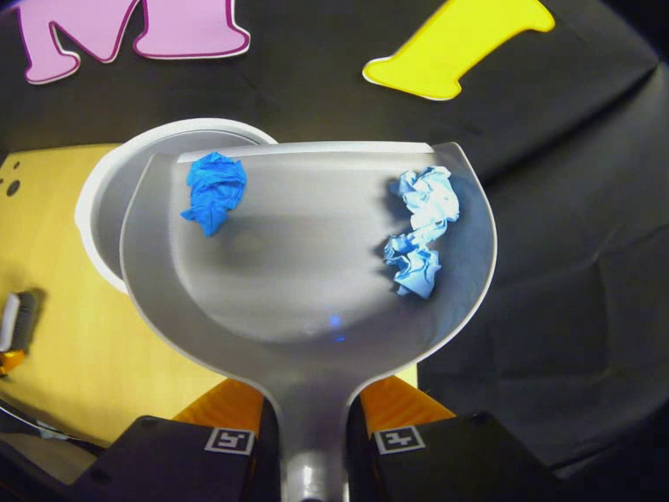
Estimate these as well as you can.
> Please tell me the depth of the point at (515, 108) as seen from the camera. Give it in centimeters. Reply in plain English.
Measured from the camera, the point at (515, 108) is 32.8 centimeters away.
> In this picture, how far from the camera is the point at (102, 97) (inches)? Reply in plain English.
The camera sees the point at (102, 97) at a depth of 9.2 inches.
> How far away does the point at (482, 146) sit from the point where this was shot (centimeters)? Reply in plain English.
From the lens, the point at (482, 146) is about 44.9 centimeters away.
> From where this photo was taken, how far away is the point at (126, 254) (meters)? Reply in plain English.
The point at (126, 254) lies at roughly 0.124 meters from the camera.
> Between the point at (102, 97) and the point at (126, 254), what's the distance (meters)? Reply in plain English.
In the real scene, the point at (102, 97) and the point at (126, 254) are separated by 0.345 meters, point to point.
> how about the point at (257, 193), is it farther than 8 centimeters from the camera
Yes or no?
Yes
